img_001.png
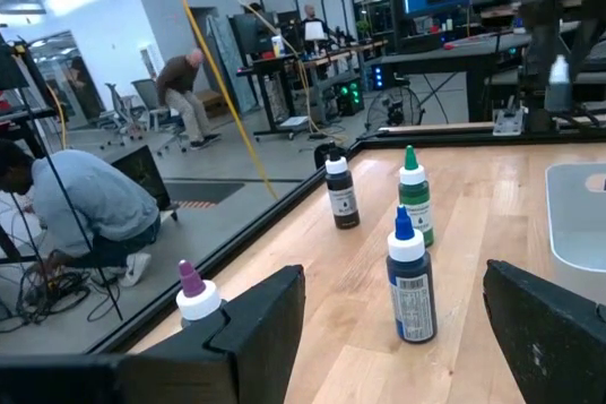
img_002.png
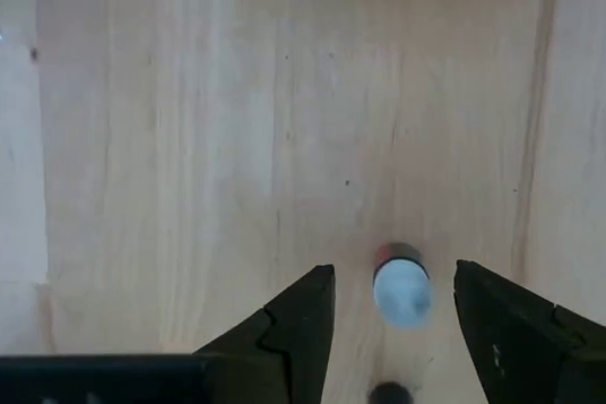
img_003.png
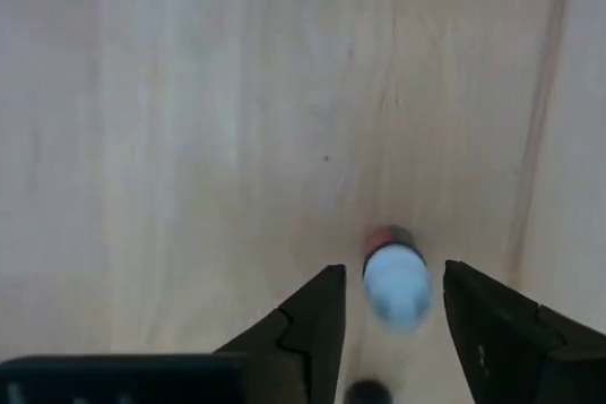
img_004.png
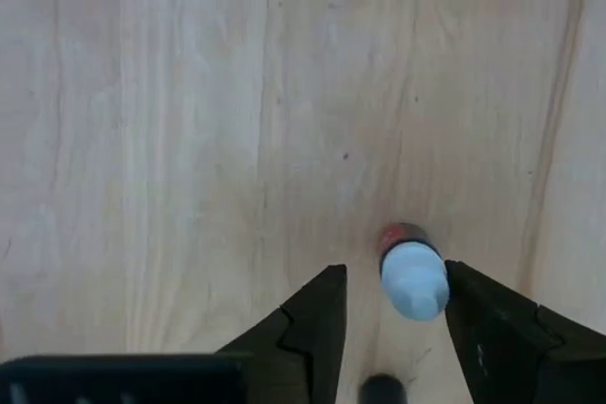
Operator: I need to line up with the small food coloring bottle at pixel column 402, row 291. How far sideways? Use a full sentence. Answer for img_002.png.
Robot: The side offset from the fingertips to the small food coloring bottle at pixel column 402, row 291 works out to 0.3 cm to the right.
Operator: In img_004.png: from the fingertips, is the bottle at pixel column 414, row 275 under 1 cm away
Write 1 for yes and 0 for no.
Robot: 0
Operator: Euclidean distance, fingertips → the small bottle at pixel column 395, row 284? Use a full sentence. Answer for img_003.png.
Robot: The separation between the fingertips and the small bottle at pixel column 395, row 284 measures 1.2 cm.
